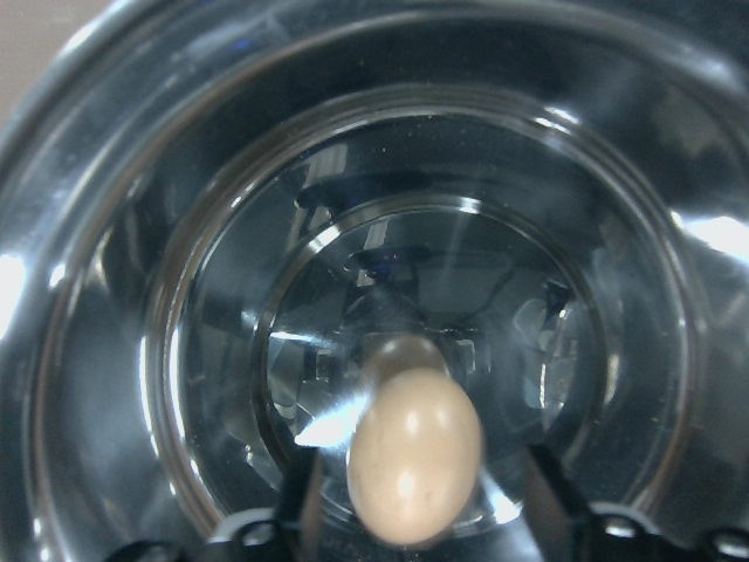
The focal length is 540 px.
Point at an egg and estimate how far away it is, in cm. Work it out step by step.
Position in the image: (417, 441)
Endpoints: (377, 536), (453, 382)
Span in the image = √((453 - 377)² + (536 - 382)²) = 172 px
Real span ≈ 4.9 cm
Distance = focal length · real span / span in the image = 540 · 4.9 / 172 = 15.4 cm
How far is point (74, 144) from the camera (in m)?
0.136
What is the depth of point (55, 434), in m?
0.150
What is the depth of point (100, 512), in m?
0.162
